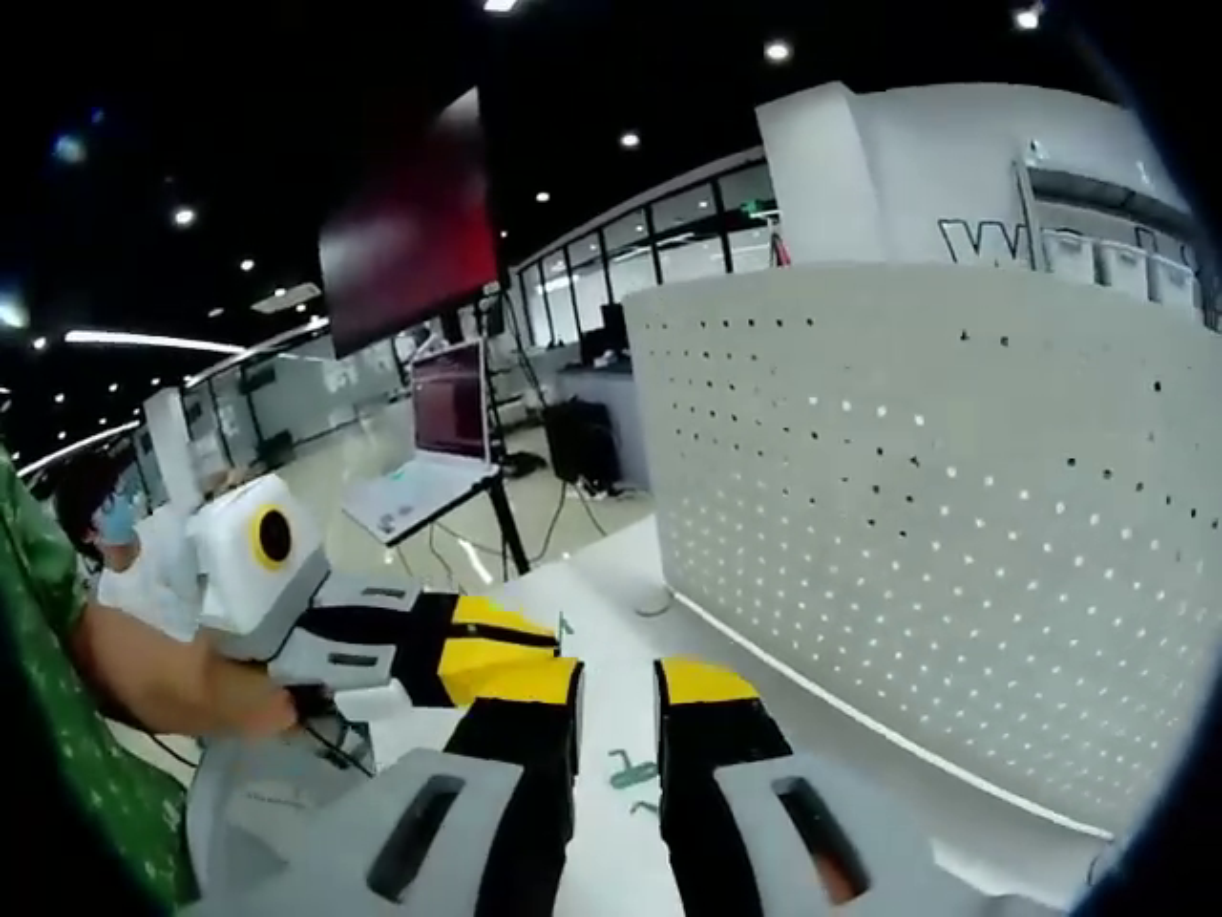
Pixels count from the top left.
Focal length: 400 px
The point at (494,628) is 9.5 in above the table.
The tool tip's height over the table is 9.9 in.
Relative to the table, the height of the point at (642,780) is 0.0 in.
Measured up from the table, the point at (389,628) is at 9.7 in.
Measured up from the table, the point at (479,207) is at 21.7 in.
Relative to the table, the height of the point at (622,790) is 0.0 in.
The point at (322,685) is 9.9 in above the table.
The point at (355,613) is 10.0 in above the table.
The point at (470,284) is 17.5 in above the table.
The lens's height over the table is 13.9 in.
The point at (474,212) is 21.6 in above the table.
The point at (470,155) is 25.4 in above the table.
